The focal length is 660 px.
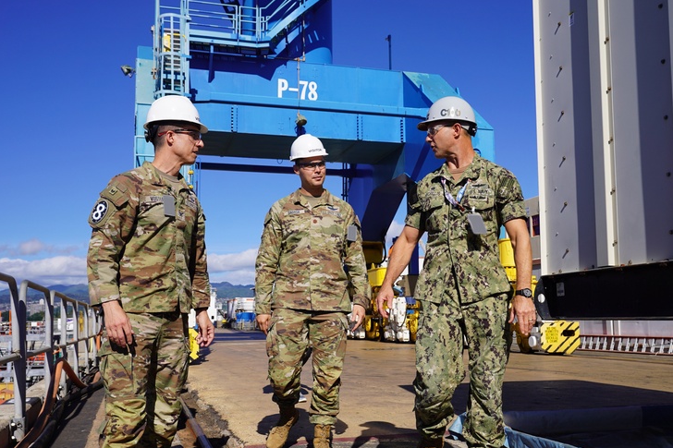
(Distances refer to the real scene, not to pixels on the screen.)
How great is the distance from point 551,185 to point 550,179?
37 millimetres

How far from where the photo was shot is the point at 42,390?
6.59 meters

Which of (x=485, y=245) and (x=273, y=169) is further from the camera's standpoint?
(x=273, y=169)

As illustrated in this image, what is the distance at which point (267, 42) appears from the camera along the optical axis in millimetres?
17959

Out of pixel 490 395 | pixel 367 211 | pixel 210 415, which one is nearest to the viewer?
pixel 490 395

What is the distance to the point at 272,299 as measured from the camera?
4374mm

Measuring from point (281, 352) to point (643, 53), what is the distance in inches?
106

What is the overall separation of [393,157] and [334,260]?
15.7m

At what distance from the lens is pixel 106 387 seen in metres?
2.97

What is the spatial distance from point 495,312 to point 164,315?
1618 millimetres

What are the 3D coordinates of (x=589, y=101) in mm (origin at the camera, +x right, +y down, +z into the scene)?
(1501, -728, 3909)

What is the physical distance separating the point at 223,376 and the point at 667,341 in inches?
566

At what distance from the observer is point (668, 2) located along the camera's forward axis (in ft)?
10.8

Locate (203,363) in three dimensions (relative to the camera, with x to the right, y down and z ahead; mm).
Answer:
(-2613, 2756, 13029)

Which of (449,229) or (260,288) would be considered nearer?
(449,229)

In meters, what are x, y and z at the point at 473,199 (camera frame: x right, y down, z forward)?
(0.70, -0.13, 3.37)

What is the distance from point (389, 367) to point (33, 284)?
707 cm

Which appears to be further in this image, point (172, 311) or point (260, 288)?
point (260, 288)

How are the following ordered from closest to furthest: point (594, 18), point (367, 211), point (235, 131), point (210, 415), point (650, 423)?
1. point (594, 18)
2. point (650, 423)
3. point (210, 415)
4. point (235, 131)
5. point (367, 211)

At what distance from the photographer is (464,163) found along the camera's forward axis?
3574 millimetres

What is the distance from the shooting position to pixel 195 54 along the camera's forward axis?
17.7m

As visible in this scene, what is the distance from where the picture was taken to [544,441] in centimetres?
368

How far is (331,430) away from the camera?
4116 millimetres
